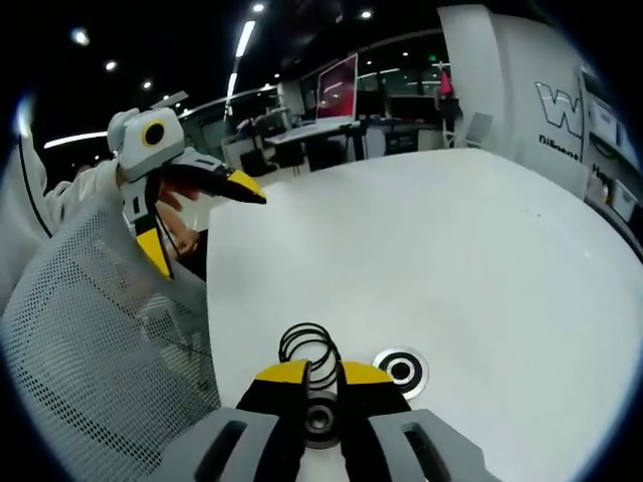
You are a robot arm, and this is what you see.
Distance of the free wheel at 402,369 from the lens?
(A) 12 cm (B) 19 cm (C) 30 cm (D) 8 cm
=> (A)
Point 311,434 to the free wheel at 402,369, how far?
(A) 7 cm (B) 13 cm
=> (A)
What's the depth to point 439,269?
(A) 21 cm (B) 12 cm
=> (A)
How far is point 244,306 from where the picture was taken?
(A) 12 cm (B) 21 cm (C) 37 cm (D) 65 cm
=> (B)
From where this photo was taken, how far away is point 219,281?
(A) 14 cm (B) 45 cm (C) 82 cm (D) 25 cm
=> (D)
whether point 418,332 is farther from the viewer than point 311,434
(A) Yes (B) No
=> (A)
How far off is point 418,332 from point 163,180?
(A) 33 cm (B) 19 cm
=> (A)
